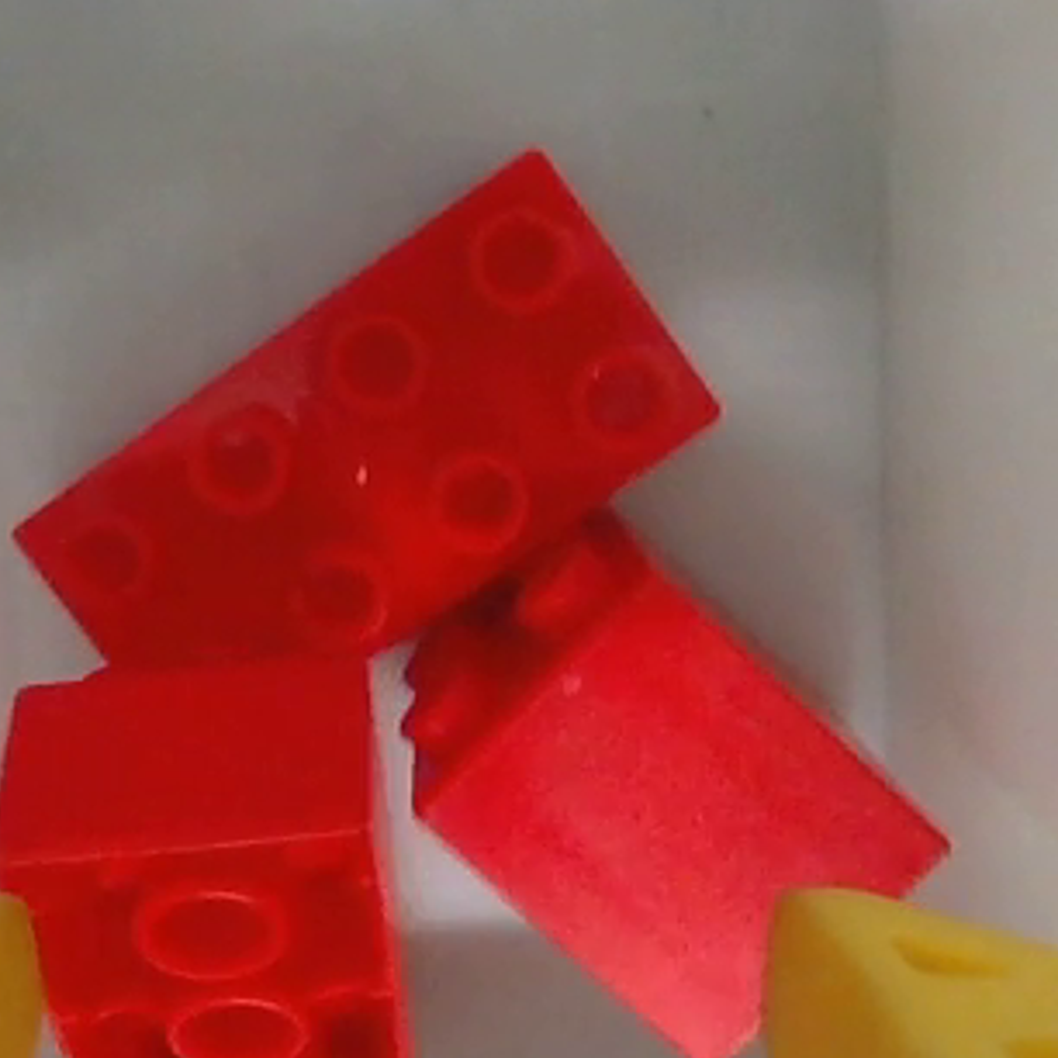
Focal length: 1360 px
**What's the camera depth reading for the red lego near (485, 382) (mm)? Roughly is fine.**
124 mm

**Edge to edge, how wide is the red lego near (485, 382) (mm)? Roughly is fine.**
29 mm

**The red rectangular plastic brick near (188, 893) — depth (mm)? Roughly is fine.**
98 mm

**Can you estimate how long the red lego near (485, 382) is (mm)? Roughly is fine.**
60 mm

